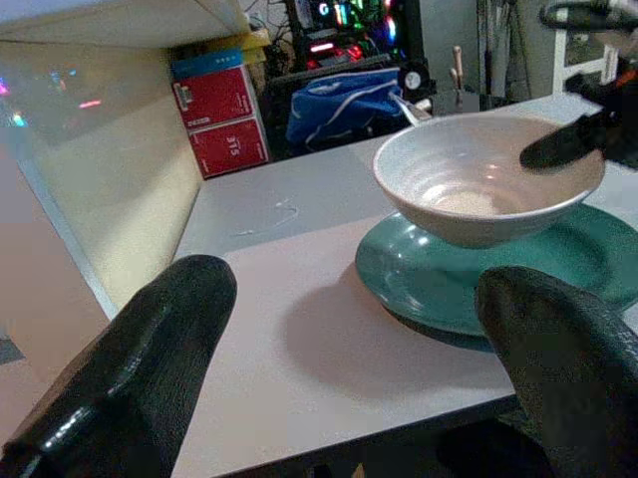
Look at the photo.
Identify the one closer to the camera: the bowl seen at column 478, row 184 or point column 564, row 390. point column 564, row 390
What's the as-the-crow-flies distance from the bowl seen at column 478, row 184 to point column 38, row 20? about 37.2 centimetres
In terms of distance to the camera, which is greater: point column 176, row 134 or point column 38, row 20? point column 176, row 134
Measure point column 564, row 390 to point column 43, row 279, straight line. about 39.3 centimetres
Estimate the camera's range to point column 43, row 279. about 34.4 centimetres
